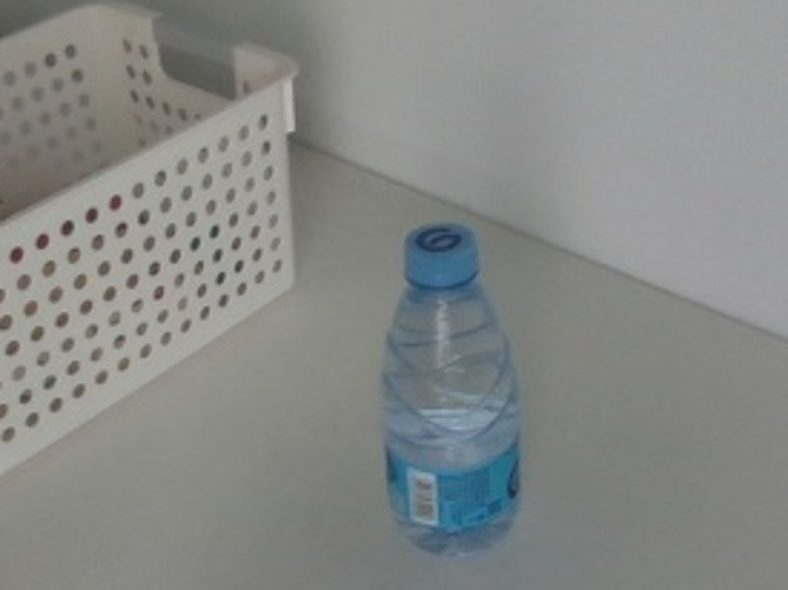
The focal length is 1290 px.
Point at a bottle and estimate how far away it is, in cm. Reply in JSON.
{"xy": [448, 365], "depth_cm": 56.9}
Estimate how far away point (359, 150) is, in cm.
94.1
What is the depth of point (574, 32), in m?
0.741
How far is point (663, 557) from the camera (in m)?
0.630
